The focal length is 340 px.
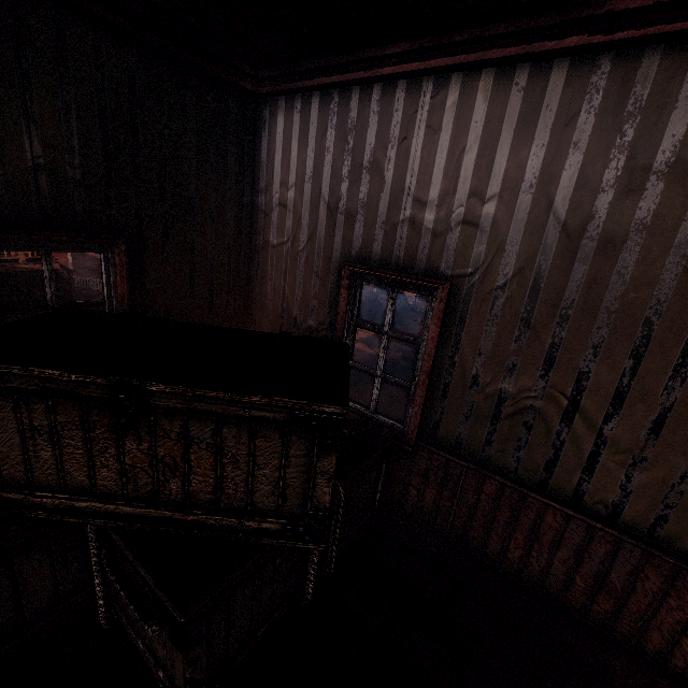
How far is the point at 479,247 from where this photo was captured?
260cm

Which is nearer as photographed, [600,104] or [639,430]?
[600,104]

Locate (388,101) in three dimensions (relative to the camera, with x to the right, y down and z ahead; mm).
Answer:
(363, -1974, 2801)

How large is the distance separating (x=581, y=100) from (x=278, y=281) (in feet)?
9.62

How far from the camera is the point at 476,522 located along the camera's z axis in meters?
2.98

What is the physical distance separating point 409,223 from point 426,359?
1.16 m

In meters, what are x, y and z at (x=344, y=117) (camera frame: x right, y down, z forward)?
(0.00, -2.01, 3.05)

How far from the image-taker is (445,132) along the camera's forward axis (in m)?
2.59

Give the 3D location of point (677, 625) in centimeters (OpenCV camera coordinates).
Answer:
(221, 186, 227)

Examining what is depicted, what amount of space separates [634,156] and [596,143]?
0.74 ft

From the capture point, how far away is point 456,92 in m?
2.50

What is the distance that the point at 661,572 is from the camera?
2.27m

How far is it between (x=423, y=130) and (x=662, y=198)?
1.63m

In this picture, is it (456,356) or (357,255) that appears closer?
(456,356)

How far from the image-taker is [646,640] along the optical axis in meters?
2.39

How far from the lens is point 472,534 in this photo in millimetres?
3023

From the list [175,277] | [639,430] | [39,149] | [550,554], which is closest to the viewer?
[639,430]

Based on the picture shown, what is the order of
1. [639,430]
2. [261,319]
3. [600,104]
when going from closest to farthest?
[600,104] → [639,430] → [261,319]

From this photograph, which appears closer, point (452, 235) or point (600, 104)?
point (600, 104)

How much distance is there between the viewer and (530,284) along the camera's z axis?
8.03ft

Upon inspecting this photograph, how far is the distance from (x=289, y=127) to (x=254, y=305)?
195cm

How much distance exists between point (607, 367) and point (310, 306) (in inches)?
102

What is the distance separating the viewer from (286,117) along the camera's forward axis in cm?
342
